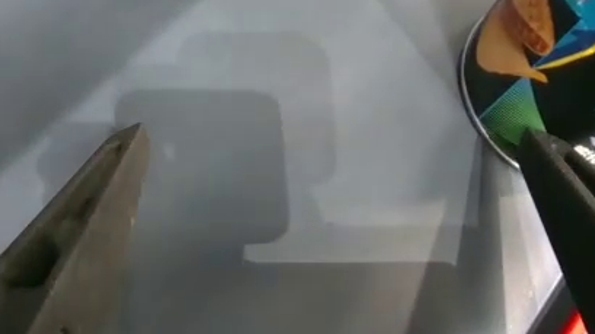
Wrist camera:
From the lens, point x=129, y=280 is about 13 cm away.
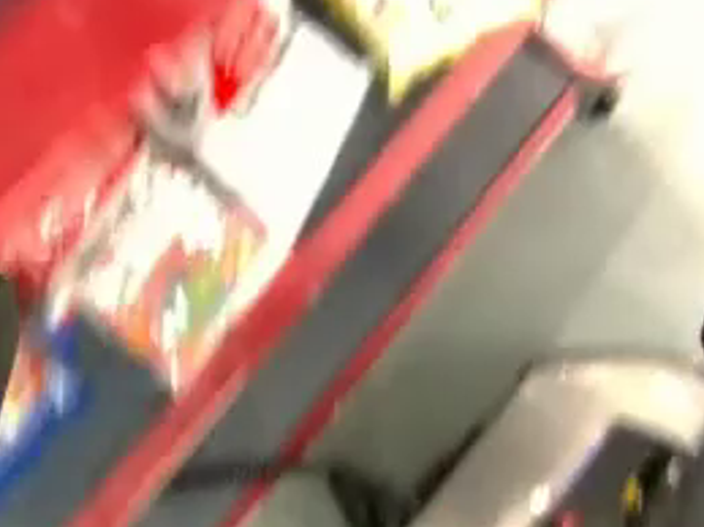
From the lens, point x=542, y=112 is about 120 cm away.
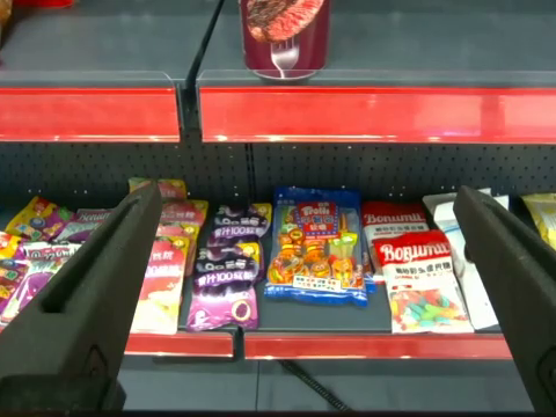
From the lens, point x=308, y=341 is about 59 cm away.
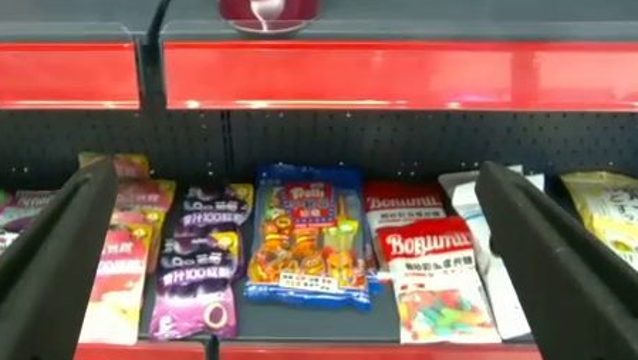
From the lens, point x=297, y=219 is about 68 cm away.
